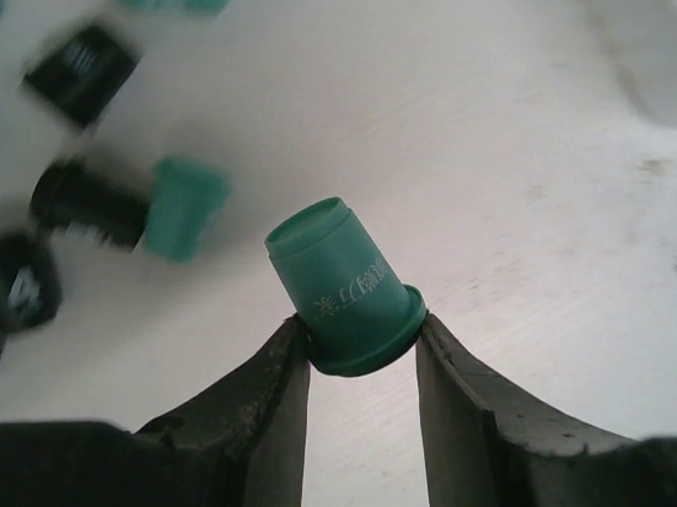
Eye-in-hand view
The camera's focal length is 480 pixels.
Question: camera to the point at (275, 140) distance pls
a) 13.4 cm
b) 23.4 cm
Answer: b

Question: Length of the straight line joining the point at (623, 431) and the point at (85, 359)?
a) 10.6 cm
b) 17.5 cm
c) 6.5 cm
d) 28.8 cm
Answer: d

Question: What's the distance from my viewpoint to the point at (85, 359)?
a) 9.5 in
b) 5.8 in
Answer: a

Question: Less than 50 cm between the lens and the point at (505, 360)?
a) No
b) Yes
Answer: b

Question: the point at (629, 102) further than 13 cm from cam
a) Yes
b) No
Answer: a

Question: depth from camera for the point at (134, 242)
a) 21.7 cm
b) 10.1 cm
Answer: a

